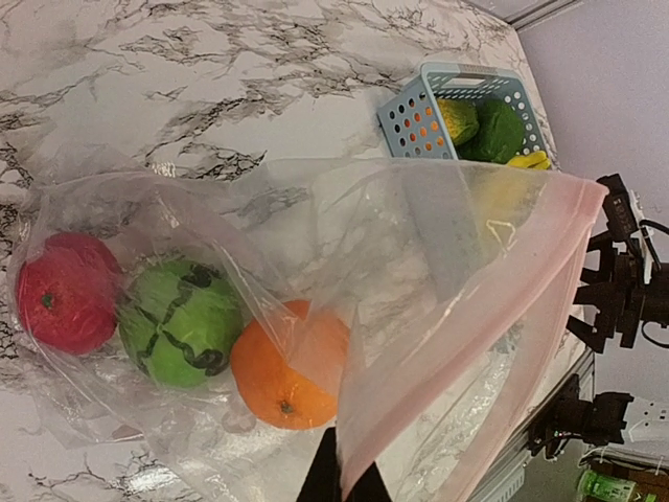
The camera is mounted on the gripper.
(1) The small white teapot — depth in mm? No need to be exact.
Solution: I'd need a view that shows the small white teapot, and this one doesn't.
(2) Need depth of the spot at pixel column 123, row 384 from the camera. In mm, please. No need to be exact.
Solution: About 213 mm
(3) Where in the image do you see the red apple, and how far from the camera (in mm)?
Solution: column 63, row 293, 152 mm
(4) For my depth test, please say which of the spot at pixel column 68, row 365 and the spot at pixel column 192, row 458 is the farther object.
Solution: The spot at pixel column 192, row 458
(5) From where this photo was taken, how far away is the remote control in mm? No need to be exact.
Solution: I don't see the remote control anywhere in the frame.
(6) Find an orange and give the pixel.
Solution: column 285, row 369
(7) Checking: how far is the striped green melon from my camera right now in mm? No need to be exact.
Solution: About 183 mm
